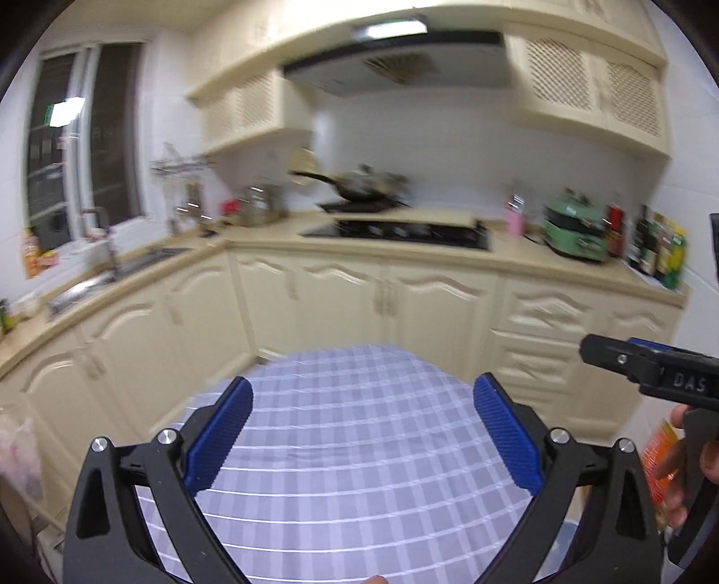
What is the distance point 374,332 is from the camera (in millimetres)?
1103

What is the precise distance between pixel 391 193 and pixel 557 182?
0.827 m

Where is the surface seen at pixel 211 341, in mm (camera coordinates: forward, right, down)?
(1226, -748, 202)

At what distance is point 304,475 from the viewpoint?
29.6cm

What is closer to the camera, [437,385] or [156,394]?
[437,385]

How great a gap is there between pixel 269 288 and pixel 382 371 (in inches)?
36.19

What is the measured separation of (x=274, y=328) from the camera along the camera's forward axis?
1.356 metres

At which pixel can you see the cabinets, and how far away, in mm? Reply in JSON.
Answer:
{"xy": [342, 306], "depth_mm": 1112}

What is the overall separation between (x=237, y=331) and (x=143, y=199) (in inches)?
41.08

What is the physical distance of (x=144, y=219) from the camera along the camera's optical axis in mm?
1230

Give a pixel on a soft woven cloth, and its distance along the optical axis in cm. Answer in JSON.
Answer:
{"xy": [360, 458], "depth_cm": 32.0}

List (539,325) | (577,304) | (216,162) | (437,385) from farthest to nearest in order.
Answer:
(216,162)
(539,325)
(577,304)
(437,385)

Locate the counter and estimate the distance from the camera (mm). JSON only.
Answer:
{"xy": [270, 245], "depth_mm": 1141}

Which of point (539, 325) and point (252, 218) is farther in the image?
point (252, 218)

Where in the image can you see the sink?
(86,288)

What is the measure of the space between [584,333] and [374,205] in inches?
36.62

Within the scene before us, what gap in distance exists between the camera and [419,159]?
1.248 m

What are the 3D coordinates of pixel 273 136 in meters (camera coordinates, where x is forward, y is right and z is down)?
(1.357, -0.516, -0.962)

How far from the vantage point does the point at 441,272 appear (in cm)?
87.8

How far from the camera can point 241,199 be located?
56.71 inches

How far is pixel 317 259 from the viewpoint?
3.506 ft
